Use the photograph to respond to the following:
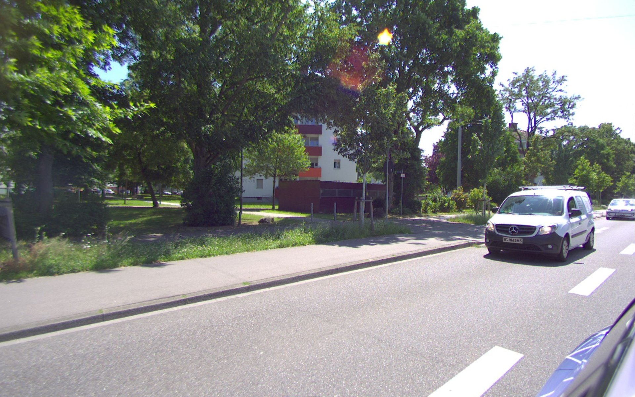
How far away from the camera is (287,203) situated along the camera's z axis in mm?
24969

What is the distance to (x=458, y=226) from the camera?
15437 mm

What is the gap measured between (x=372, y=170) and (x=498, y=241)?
25781 millimetres

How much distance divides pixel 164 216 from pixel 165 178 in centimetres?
879

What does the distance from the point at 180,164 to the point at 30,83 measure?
23701mm

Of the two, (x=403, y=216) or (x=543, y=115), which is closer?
(x=403, y=216)

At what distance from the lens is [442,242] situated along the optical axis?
32.5 ft

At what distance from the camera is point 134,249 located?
7.34 m

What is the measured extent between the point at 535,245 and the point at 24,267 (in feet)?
34.7

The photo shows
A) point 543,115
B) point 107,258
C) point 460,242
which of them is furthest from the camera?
point 543,115

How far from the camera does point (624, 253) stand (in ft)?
28.9

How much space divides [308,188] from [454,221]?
983 centimetres

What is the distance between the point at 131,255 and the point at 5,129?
307 centimetres

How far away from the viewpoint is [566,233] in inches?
305

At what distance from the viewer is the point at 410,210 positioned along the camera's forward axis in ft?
71.0

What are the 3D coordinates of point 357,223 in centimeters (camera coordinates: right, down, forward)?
(155, 98, 1145)

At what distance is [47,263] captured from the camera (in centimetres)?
584

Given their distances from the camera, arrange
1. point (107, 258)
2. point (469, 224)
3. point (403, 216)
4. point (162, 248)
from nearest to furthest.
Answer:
point (107, 258)
point (162, 248)
point (469, 224)
point (403, 216)

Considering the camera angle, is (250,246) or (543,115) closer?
(250,246)

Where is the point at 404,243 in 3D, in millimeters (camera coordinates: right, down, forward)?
(2671, 1375, 9624)

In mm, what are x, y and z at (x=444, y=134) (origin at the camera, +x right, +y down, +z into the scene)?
(16406, -7265, 41214)

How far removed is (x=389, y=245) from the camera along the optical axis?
930cm
